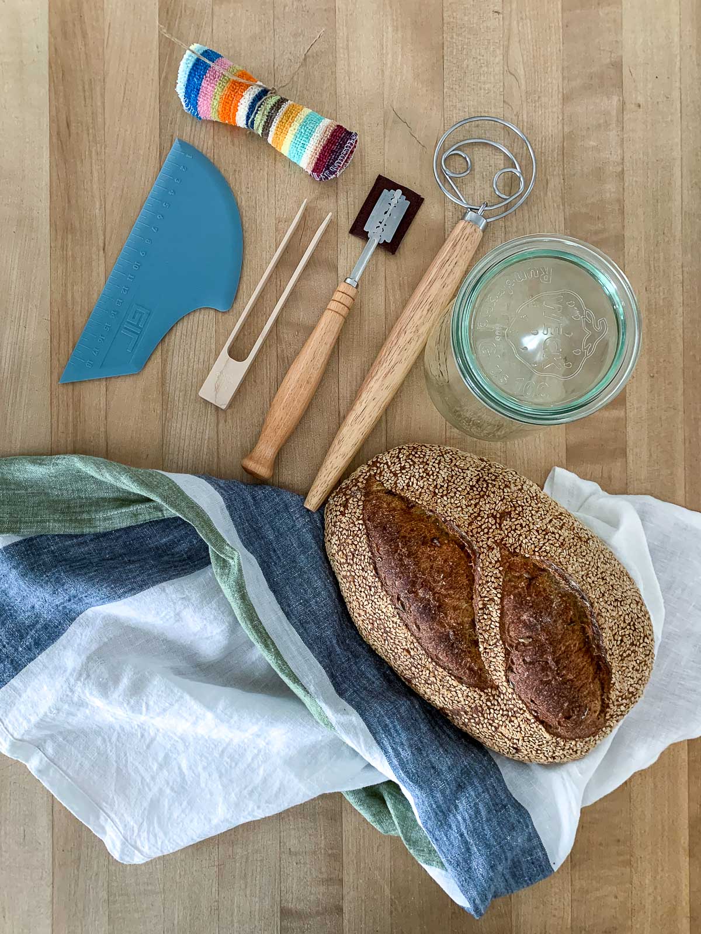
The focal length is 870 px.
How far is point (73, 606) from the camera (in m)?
0.604
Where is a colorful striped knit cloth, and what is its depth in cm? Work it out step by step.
Location: (264, 114)
Endpoints: (180, 68), (350, 161)
Size in pixels = √((350 - 180)² + (161 - 68)²) = 194 px
Actual size ≈ 13.5 cm
Depth = focal length × actual size / size in pixels = 870 × 13.5 / 194 = 60.5 cm
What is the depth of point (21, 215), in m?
0.638
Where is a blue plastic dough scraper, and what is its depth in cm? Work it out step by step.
Location: (165, 268)
Endpoints: (97, 378), (221, 173)
Size in pixels = √((221 - 97)² + (378 - 173)²) = 240 px
Actual size ≈ 17.4 cm
Depth = focal length × actual size / size in pixels = 870 × 17.4 / 240 = 63.1 cm
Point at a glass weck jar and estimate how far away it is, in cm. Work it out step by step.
Location: (533, 338)
Endpoints: (439, 411), (621, 273)
Size in pixels = √((621 - 439)² + (411 - 273)²) = 228 px
Actual size ≈ 14.4 cm
Depth = focal length × actual size / size in pixels = 870 × 14.4 / 228 = 54.9 cm
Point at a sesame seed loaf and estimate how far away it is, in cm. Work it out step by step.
Location: (490, 602)
Endpoints: (353, 476), (620, 719)
Size in pixels = √((620 - 353)² + (719 - 476)²) = 361 px
Actual size ≈ 24.1 cm
Depth = focal length × actual size / size in pixels = 870 × 24.1 / 361 = 58.1 cm
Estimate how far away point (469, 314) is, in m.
0.544
